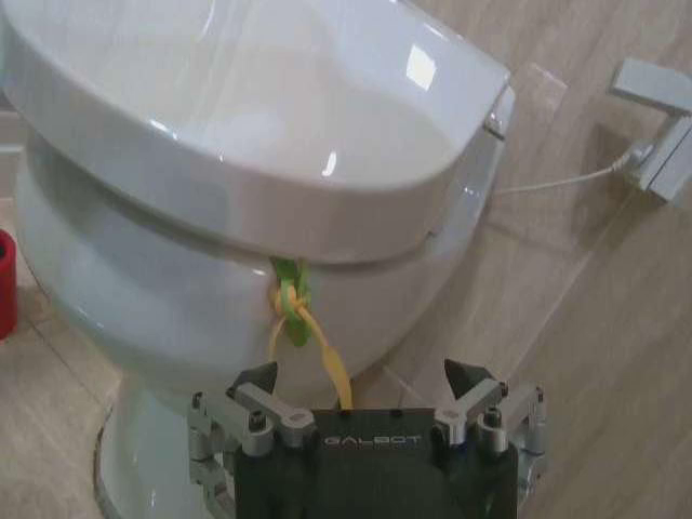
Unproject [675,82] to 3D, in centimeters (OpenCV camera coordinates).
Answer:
(44.0, -18.7, 47.1)

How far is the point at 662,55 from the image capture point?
0.554m

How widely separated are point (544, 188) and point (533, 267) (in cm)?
11.1

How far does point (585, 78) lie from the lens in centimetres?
59.3

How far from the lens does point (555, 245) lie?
0.638 meters

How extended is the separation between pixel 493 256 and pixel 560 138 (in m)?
0.192

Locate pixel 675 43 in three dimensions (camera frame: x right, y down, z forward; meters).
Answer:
(0.512, -0.264, 0.549)

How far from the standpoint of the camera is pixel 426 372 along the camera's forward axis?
0.753 meters

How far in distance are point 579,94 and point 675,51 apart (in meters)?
0.132

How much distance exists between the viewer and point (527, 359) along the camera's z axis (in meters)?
0.682

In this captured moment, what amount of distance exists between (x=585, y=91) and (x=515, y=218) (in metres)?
0.193

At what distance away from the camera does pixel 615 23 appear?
57.0 cm

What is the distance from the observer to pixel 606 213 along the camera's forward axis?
599 mm

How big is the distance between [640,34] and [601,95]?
0.083 meters

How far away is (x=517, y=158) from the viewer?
649mm

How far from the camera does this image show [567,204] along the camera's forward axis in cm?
62.2

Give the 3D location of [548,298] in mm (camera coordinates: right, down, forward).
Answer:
(373, 46, 655)
